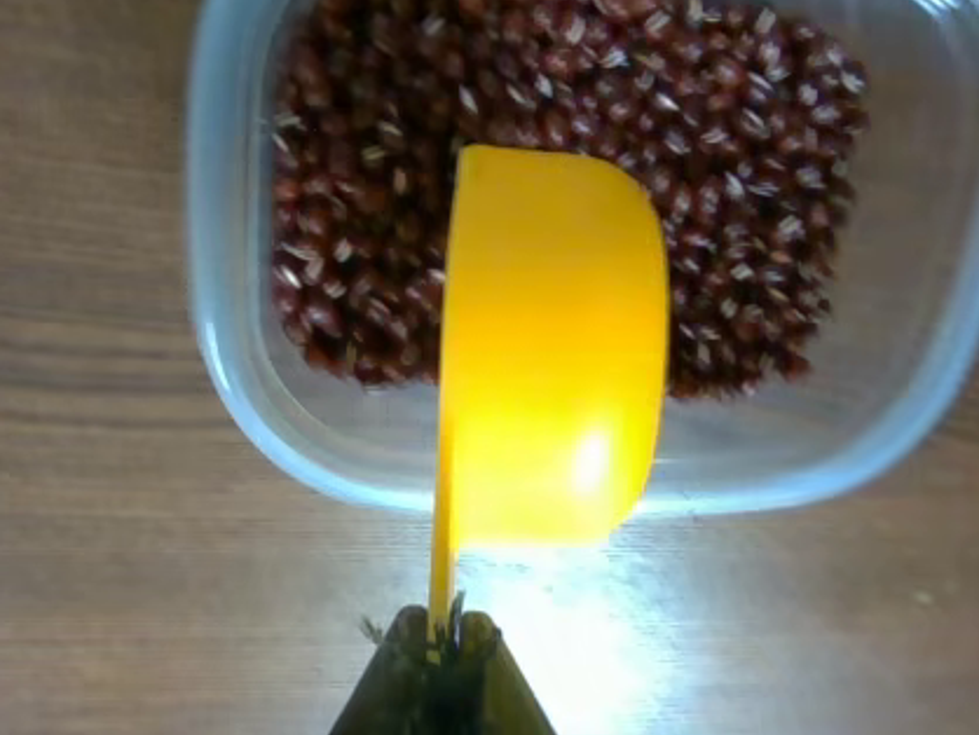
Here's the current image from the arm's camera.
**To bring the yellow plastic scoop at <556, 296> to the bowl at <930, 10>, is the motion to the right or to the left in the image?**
right

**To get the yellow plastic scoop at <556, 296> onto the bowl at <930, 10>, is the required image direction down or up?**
up

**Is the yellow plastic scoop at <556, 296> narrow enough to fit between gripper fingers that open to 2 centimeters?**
no

